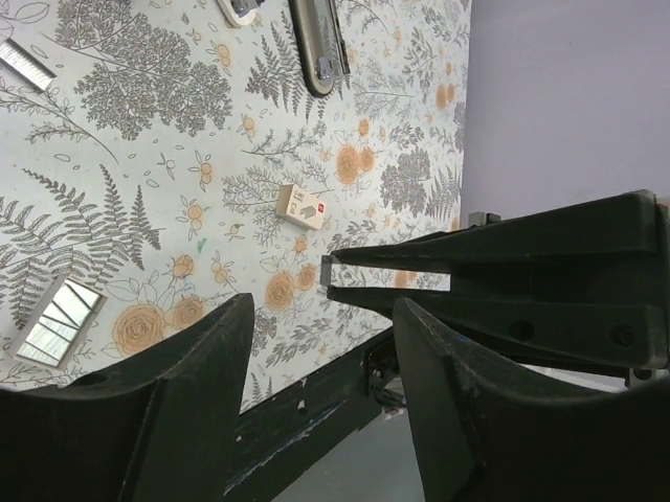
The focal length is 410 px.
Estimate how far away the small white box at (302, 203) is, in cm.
42.3
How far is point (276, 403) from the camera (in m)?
0.437
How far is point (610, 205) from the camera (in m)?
0.151
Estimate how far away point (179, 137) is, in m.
0.309
